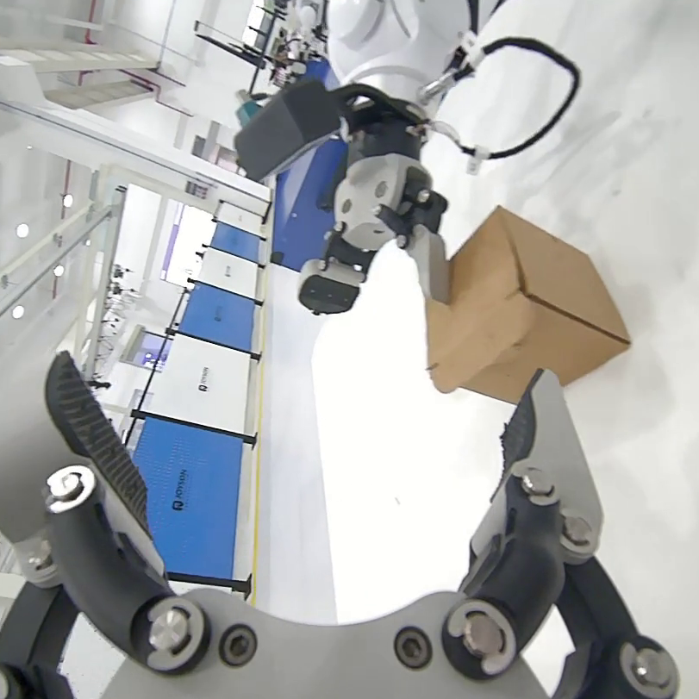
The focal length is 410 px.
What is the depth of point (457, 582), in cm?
29.9
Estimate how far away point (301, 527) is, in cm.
241.6
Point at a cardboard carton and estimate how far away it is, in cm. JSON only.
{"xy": [532, 302], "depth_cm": 20.9}
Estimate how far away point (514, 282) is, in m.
0.218
